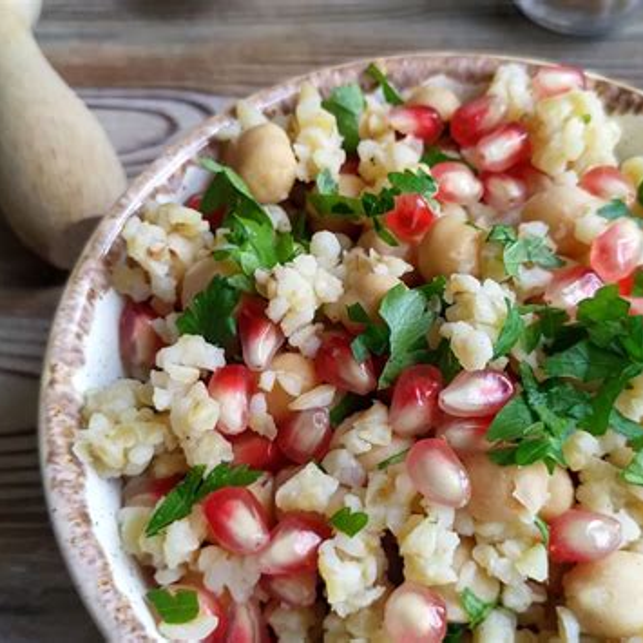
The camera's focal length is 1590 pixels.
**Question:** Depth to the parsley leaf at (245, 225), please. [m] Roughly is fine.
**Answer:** 0.22

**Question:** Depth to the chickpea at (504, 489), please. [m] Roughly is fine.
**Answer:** 0.20

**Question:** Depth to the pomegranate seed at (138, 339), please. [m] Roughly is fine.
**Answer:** 0.22

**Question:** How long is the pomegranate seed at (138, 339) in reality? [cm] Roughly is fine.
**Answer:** 1

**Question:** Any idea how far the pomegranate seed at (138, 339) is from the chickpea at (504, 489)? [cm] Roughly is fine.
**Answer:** 6

